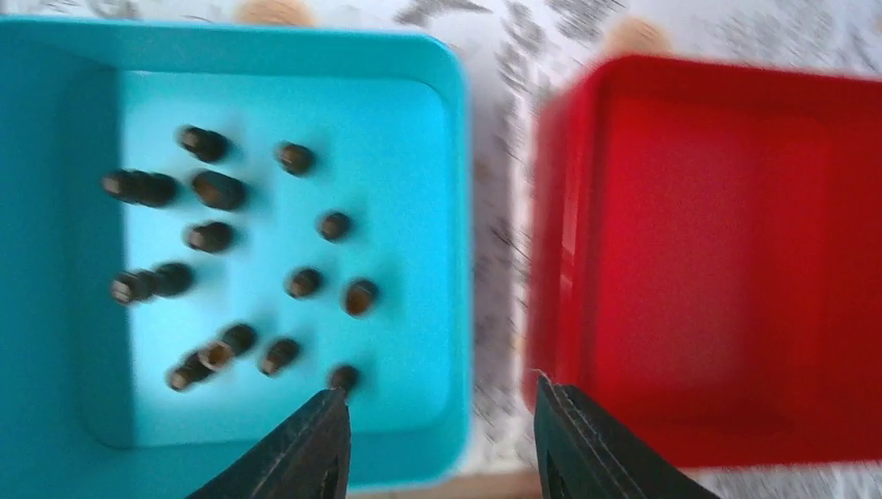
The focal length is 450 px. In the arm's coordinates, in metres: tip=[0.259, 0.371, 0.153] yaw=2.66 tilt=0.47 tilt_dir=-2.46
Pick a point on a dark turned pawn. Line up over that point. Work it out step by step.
Dark turned pawn: pixel (206, 145)
Going straight down, the gripper lands at: (403, 315)
Error right in the picture ~ -0.088 m
Error up in the picture ~ 0.083 m
Picture right, in the arm's axes = (cos(yaw), sin(yaw)) = (cos(2.66), sin(2.66)) = (-0.886, 0.463)
Picture up, in the arm's axes = (-sin(yaw), cos(yaw)) = (-0.463, -0.886)
Move = error right * picture right + error up * picture up = -0.088 * (-0.886, 0.463) + 0.083 * (-0.463, -0.886) = (0.040, -0.114) m
Goal = tip + move = (0.259, 0.371) + (0.040, -0.114) = (0.299, 0.257) m
Length of the move = sqrt(0.040**2 + (-0.114)**2) = 0.121 m
Lined up before moving (within 0.02 m)? 0.121 >= 0.02, so no
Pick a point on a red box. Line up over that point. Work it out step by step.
Red box: pixel (705, 281)
Going straight down, the gripper lands at: (403, 315)
Error right in the picture ~ 0.175 m
Error up in the picture ~ 0.013 m
Picture right, in the arm's axes = (cos(yaw), sin(yaw)) = (cos(2.66), sin(2.66)) = (-0.886, 0.463)
Picture up, in the arm's axes = (-sin(yaw), cos(yaw)) = (-0.463, -0.886)
Move = error right * picture right + error up * picture up = 0.175 * (-0.886, 0.463) + 0.013 * (-0.463, -0.886) = (-0.161, 0.070) m
Goal = tip + move = (0.259, 0.371) + (-0.161, 0.070) = (0.098, 0.441) m
Length of the move = sqrt((-0.161)**2 + 0.070**2) = 0.176 m
Lined up before moving (within 0.02 m)? 0.176 >= 0.02, so no
